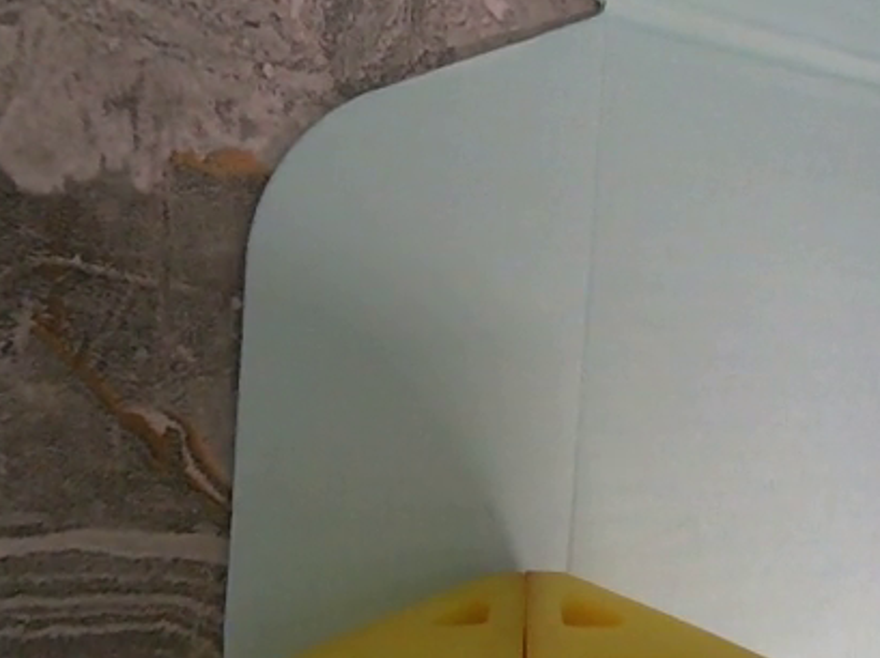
Q: lateral offset of the flat card seen at 842,327 from the end effector's fingertips. Use centimetres. Roughly is fine.
4 cm right

what depth is the flat card seen at 842,327 at
Use centimetres. Roughly is fine.
12 cm

